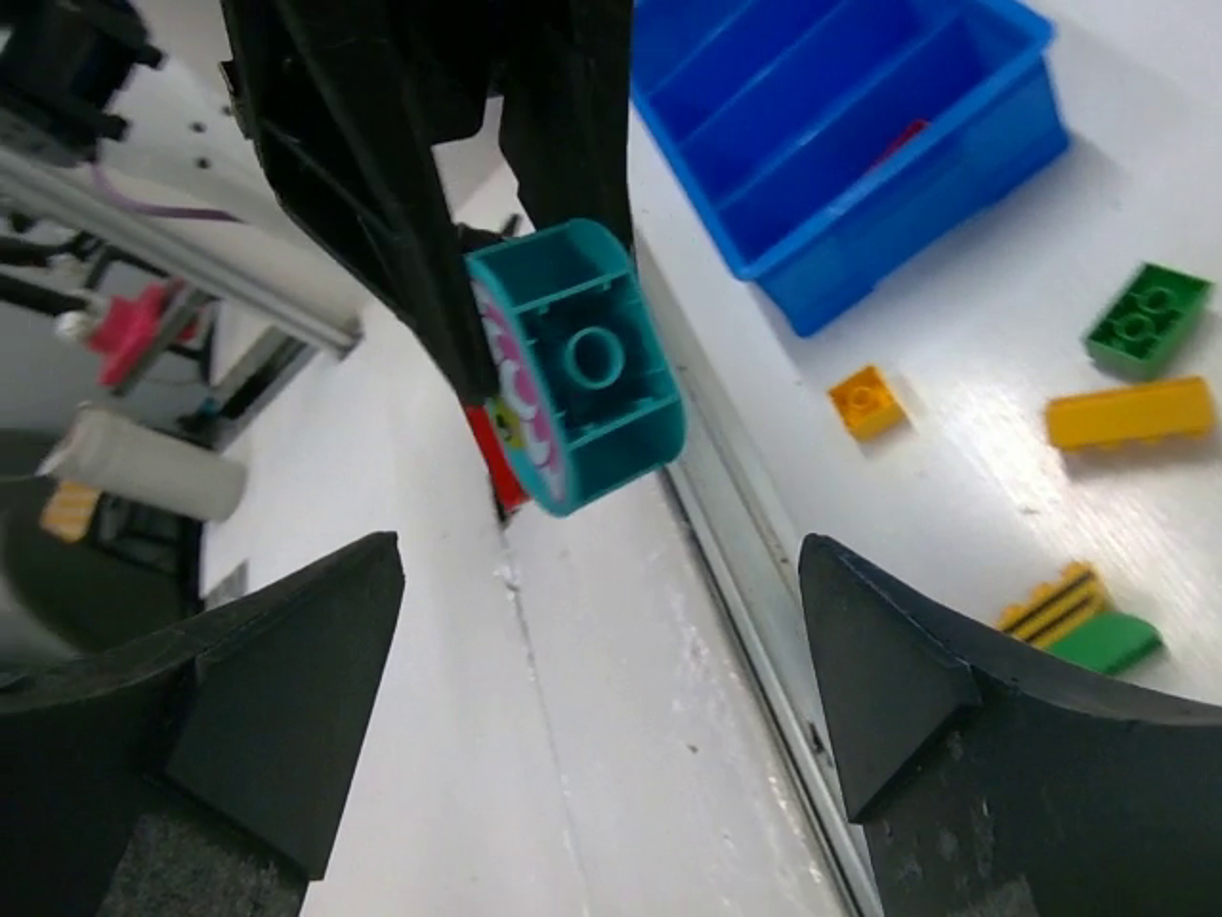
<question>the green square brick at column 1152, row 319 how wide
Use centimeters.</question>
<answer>Around 3.5 cm</answer>
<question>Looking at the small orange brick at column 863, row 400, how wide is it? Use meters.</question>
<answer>Around 0.031 m</answer>
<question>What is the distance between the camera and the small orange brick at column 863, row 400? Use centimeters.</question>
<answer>Around 43.5 cm</answer>
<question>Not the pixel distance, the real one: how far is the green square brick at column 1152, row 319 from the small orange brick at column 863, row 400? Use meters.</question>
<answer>Around 0.143 m</answer>
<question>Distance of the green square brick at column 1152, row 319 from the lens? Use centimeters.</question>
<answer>Around 35.2 cm</answer>
